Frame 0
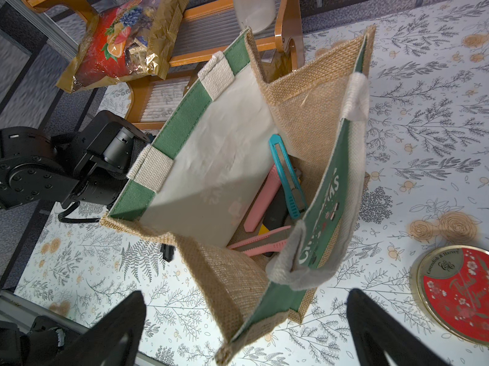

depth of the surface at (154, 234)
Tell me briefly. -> 7.0 inches from the camera.
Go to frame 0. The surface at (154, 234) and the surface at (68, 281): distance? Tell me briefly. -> I'd say 19.8 inches.
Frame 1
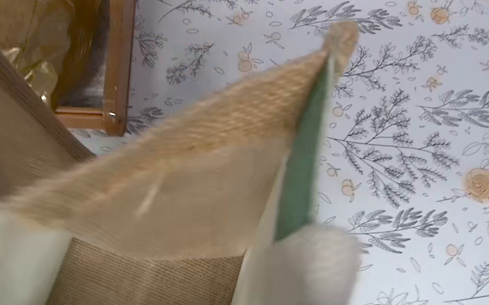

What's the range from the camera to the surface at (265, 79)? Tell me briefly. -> That's 4.1 inches.
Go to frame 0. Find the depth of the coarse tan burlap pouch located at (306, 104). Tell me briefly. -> About 9.0 inches.
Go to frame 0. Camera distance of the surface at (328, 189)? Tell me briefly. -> 5.9 inches from the camera.
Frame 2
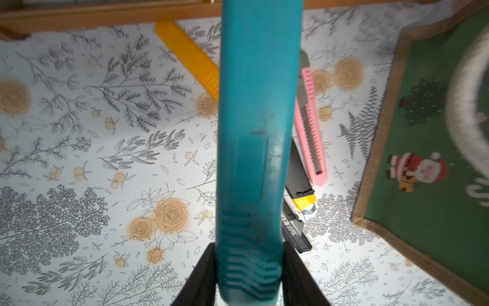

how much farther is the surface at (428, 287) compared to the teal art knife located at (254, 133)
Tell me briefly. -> 8.3 inches.
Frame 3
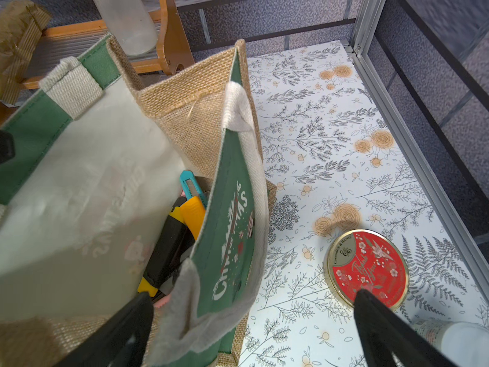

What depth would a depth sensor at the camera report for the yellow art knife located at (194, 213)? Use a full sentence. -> The camera is 12.4 inches from the yellow art knife located at (194, 213).
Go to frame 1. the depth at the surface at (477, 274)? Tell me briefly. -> It's roughly 13.3 inches from the lens.
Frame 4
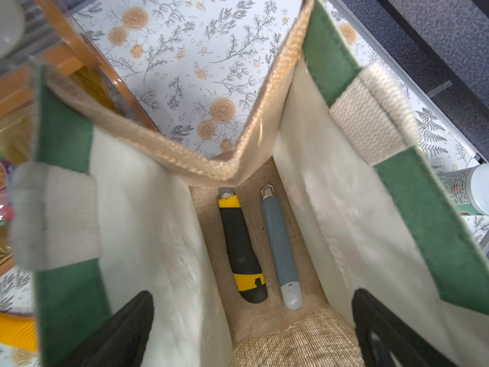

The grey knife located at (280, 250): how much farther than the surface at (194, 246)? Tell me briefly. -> 2.7 inches behind.
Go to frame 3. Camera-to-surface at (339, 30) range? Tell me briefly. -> Looks like 21.8 inches.
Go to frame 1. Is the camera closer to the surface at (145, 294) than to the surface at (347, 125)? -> yes
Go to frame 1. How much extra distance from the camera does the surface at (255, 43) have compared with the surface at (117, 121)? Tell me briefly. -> That's about 2.8 inches.
